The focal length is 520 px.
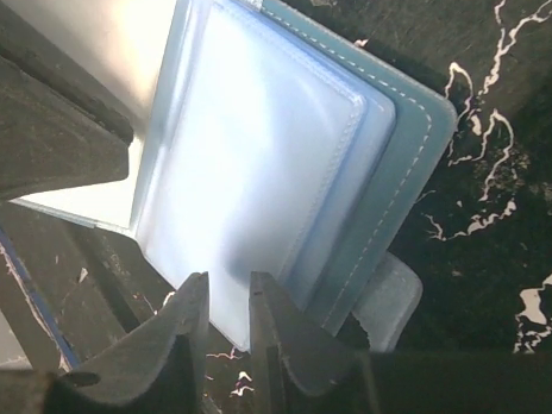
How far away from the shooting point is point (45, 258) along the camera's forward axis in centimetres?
27.1

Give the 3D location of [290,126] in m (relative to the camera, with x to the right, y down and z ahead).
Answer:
(0.003, -0.020, 0.130)

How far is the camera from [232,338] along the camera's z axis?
17.1 cm

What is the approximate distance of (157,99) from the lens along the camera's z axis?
0.523ft

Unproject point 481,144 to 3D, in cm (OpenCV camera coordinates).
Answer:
(4.2, -1.3, 11.1)

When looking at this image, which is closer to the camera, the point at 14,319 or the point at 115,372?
the point at 115,372

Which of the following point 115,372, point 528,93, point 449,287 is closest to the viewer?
point 115,372

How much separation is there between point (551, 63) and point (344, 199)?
0.049 metres

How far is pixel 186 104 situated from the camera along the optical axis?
0.501ft

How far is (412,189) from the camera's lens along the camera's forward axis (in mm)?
115

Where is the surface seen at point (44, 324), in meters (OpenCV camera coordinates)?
(-0.133, 0.067, 0.284)

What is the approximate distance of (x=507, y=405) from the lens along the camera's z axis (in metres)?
0.034

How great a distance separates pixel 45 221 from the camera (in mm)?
261

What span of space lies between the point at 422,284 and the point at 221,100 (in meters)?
0.072

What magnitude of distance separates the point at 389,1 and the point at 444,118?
29 mm

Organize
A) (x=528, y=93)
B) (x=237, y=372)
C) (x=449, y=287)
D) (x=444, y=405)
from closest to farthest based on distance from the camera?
(x=444, y=405)
(x=528, y=93)
(x=449, y=287)
(x=237, y=372)

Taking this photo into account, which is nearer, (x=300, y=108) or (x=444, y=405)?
(x=444, y=405)

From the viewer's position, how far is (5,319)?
0.328m

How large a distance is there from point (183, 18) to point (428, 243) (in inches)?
3.54

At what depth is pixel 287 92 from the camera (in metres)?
0.128

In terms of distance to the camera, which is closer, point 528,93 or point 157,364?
point 157,364

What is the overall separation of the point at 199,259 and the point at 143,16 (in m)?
0.077

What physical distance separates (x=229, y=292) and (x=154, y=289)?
0.057 meters
